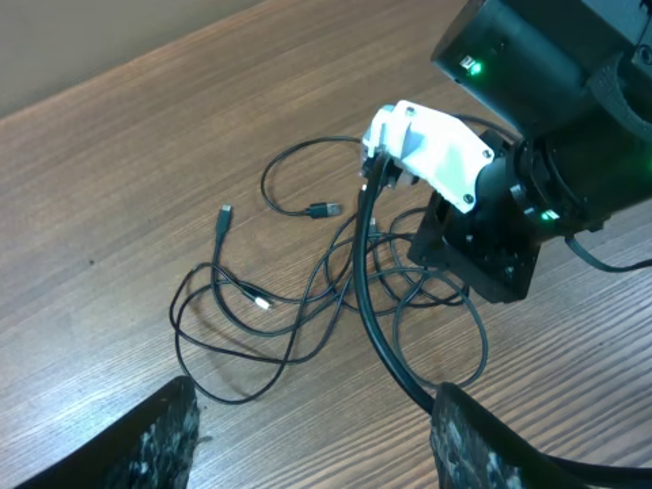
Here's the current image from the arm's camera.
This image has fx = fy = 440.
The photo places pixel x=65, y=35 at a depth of 49.7cm.
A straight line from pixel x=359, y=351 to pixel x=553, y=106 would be 27.1cm long.
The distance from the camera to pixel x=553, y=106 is 18.3cm.
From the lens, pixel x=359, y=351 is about 39.8cm away.
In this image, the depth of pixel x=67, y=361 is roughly 41.3cm.
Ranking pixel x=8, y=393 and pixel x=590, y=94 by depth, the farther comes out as pixel x=8, y=393.
